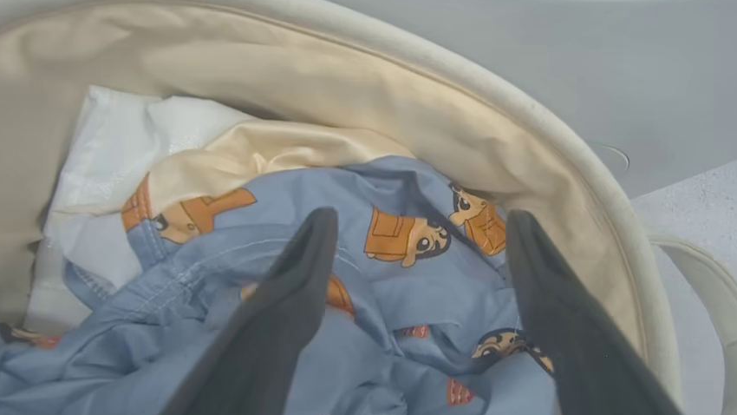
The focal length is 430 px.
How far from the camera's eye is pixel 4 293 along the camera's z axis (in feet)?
0.663

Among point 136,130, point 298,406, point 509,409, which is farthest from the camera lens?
point 136,130

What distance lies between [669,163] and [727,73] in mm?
127

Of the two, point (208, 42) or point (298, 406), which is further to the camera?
point (208, 42)

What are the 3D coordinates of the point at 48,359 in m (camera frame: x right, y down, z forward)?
(-0.118, 0.056, 0.178)

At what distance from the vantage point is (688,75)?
0.202 metres

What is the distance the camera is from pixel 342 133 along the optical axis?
224 mm

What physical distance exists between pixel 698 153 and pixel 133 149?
362 millimetres

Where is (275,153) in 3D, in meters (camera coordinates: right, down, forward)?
(-0.046, -0.028, 0.222)

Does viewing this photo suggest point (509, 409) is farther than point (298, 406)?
Yes

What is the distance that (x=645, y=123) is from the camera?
254mm

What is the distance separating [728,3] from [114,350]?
28.4cm

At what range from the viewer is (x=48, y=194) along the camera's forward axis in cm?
21.9

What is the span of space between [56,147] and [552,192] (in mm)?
242

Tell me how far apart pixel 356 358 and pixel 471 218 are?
0.332 ft

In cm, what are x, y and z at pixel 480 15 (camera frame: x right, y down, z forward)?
(5.0, -8.8, 18.5)

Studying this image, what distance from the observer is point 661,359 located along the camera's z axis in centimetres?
16.9

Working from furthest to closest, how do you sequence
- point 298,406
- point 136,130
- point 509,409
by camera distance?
point 136,130, point 509,409, point 298,406

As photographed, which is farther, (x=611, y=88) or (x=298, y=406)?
(x=611, y=88)

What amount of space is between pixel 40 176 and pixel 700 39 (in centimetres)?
31.3

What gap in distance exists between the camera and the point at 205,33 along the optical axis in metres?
0.197

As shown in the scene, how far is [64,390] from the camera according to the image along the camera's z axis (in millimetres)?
170

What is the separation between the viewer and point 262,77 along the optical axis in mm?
216
